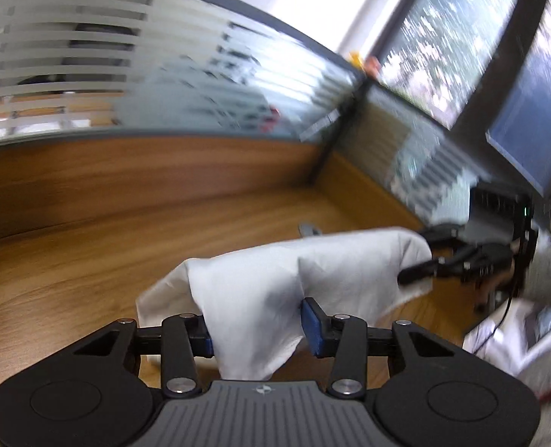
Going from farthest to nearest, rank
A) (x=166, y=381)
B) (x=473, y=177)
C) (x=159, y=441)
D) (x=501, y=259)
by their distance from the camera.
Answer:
(x=473, y=177) → (x=501, y=259) → (x=166, y=381) → (x=159, y=441)

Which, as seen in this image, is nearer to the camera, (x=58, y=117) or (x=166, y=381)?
(x=166, y=381)

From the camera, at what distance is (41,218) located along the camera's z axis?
0.275 metres

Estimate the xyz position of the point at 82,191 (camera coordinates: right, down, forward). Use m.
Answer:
(-0.248, -0.043, 0.302)

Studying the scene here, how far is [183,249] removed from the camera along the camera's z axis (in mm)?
371

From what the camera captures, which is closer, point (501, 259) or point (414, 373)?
point (414, 373)

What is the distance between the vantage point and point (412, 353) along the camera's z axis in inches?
2.70

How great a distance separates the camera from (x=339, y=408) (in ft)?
0.160

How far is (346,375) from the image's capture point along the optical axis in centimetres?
6.2

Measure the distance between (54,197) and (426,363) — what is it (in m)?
0.393

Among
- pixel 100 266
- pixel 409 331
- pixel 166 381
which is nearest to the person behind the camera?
pixel 166 381

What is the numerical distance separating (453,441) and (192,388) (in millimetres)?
59

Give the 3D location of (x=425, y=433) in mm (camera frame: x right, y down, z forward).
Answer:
(29, 40, 38)

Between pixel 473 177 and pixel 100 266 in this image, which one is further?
pixel 473 177

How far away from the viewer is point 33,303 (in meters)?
0.217

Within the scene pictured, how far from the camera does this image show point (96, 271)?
28.6 cm

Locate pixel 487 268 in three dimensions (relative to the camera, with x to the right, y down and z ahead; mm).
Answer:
(203, 40, 212)

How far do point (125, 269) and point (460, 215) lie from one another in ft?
2.080

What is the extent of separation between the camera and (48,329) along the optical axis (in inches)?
8.16

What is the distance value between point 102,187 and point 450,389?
1.286 ft

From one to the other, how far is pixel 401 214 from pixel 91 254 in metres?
0.608

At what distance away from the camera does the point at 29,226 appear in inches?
10.43

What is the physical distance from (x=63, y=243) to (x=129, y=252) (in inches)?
3.74
